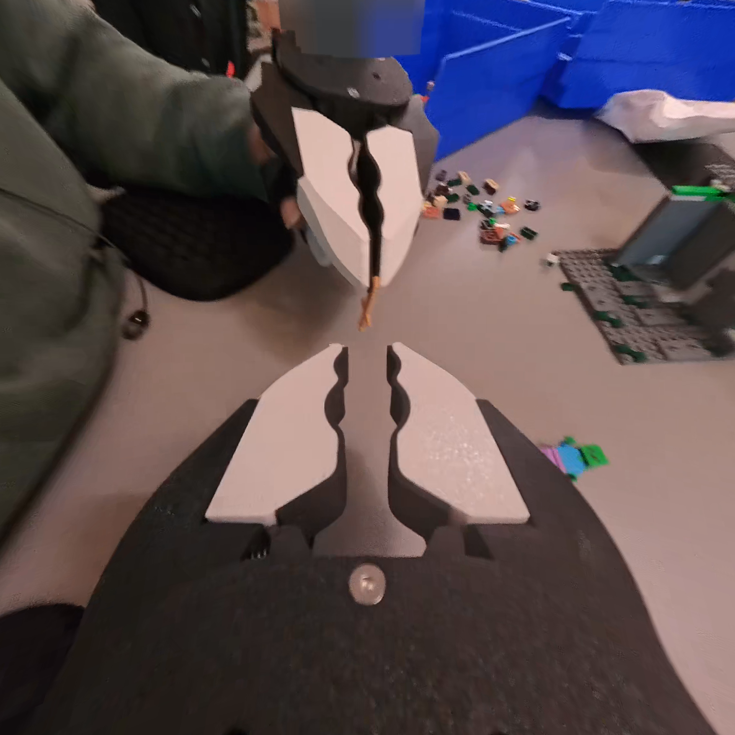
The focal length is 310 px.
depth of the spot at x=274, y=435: 8.2 centimetres
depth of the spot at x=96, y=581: 14.9 centimetres
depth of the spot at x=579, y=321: 25.1 centimetres
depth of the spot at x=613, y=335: 24.0 centimetres
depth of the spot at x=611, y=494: 18.1 centimetres
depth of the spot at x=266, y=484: 6.9 centimetres
